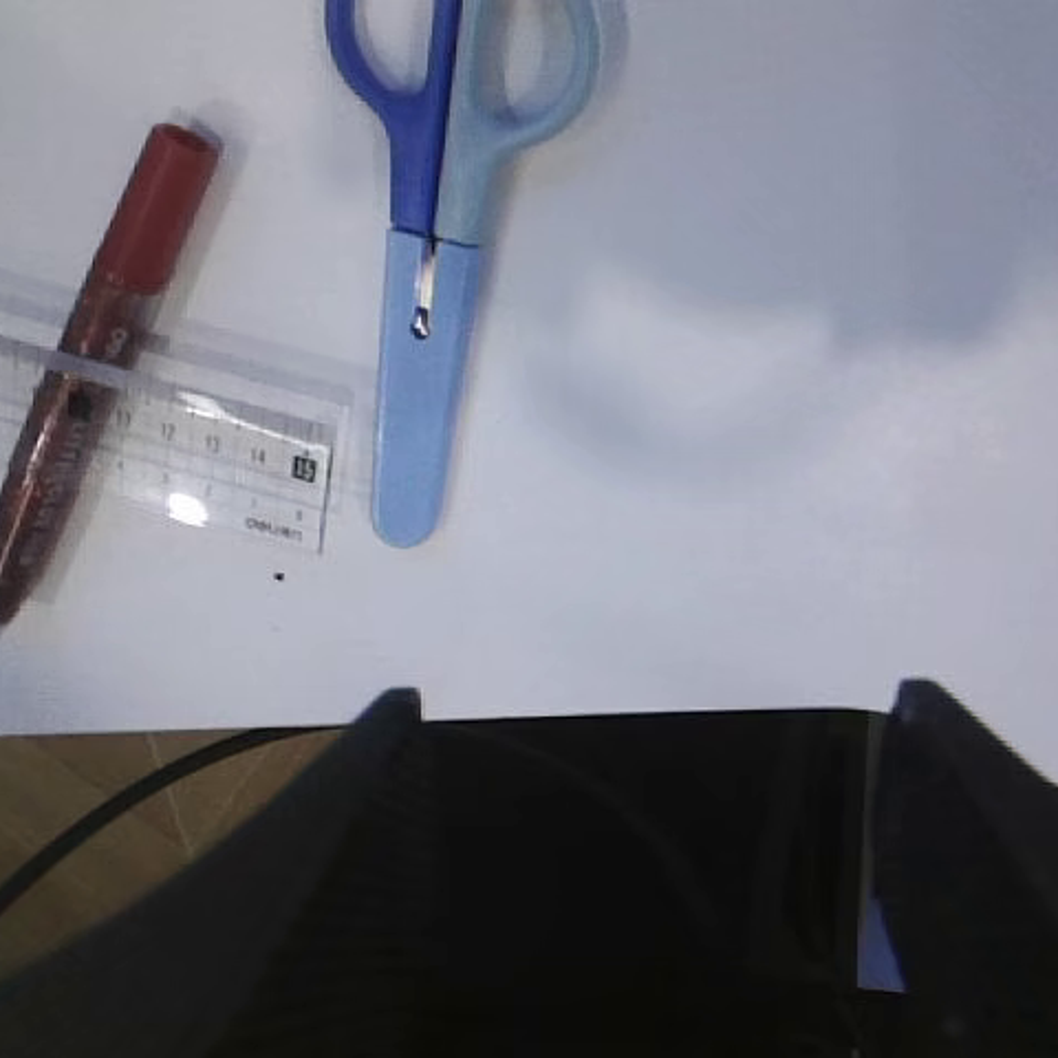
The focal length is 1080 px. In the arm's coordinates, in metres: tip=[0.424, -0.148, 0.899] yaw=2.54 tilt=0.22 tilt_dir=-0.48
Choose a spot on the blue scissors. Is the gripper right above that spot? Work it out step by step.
Blue scissors: pixel (450, 142)
Going straight down, the gripper lands at: (756, 386)
Error right in the picture ~ -0.059 m
Error up in the picture ~ 0.045 m
Picture right, in the arm's axes = (cos(yaw), sin(yaw)) = (cos(2.54), sin(2.54)) = (-0.824, 0.566)
Picture up, in the arm's axes = (-sin(yaw), cos(yaw)) = (-0.566, -0.824)
Move = error right * picture right + error up * picture up = -0.059 * (-0.824, 0.566) + 0.045 * (-0.566, -0.824) = (0.023, -0.070) m
Goal = tip + move = (0.424, -0.148) + (0.023, -0.070) = (0.447, -0.218) m
Length of the move = sqrt(0.023**2 + (-0.070)**2) = 0.074 m
Lined up (within 0.02 m)? 0.074 >= 0.02, so no
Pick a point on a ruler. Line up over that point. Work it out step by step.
Ruler: pixel (210, 461)
Going straight down, the gripper lands at: (756, 386)
Error right in the picture ~ -0.114 m
Error up in the picture ~ -0.023 m
Picture right, in the arm's axes = (cos(yaw), sin(yaw)) = (cos(2.54), sin(2.54)) = (-0.824, 0.566)
Picture up, in the arm's axes = (-sin(yaw), cos(yaw)) = (-0.566, -0.824)
Move = error right * picture right + error up * picture up = -0.114 * (-0.824, 0.566) + (-0.023) * (-0.566, -0.824) = (0.107, -0.046) m
Goal = tip + move = (0.424, -0.148) + (0.107, -0.046) = (0.531, -0.194) m
Length of the move = sqrt(0.107**2 + (-0.046)**2) = 0.116 m
Lined up before the move (within 0.02 m)? 0.116 >= 0.02, so no
